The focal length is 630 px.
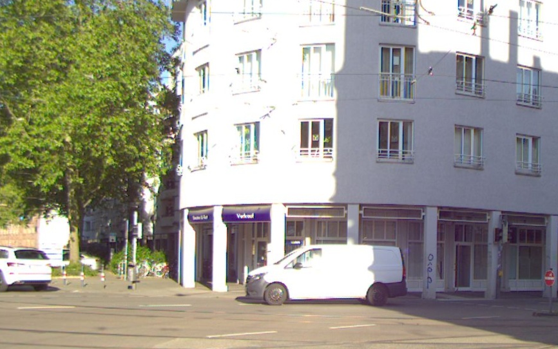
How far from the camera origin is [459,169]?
24.4 m

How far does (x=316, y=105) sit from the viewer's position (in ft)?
89.8

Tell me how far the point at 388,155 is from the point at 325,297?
36.0ft

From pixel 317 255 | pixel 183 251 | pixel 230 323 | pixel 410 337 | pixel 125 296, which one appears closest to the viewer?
pixel 410 337

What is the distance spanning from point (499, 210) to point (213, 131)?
12.2 meters

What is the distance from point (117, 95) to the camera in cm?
3412

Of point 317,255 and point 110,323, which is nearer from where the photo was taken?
point 110,323

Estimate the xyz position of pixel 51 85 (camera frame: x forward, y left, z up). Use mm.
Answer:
(32873, 10790, 3984)

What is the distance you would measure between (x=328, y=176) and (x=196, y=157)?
22.3 feet

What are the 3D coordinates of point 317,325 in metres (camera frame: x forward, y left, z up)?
(8.85, -0.55, -2.06)

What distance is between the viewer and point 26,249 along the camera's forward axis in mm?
24099

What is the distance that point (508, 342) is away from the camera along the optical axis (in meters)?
7.83

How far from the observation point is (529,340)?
807cm

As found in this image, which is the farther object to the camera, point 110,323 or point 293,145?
point 293,145

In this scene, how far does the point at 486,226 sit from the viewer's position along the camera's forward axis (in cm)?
2495

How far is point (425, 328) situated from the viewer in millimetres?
9273

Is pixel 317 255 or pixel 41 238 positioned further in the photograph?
pixel 41 238

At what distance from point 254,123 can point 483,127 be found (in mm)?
9224

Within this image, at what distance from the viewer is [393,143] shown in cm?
2418

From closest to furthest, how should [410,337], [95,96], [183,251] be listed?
1. [410,337]
2. [183,251]
3. [95,96]

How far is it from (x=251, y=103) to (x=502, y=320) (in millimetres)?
16974

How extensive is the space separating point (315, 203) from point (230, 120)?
193 inches

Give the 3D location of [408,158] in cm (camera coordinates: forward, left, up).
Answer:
(2404, -495, 60)
